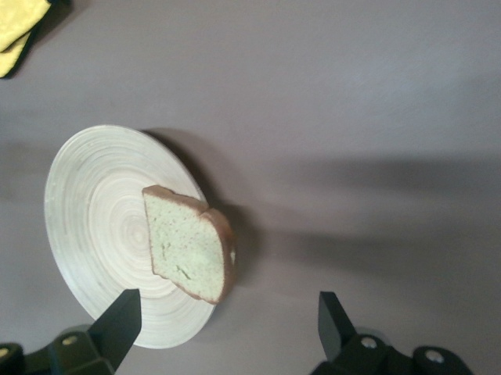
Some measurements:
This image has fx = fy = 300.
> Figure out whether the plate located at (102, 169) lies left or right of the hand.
That's left.
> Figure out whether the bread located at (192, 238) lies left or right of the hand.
That's left.
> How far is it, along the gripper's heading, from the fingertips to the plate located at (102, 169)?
25.3 centimeters from the fingertips.
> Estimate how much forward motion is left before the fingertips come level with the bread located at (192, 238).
About 15.8 centimeters.
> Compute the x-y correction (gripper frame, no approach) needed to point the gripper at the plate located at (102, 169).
The gripper should go 19.0 centimeters left and 5.7 centimeters up.
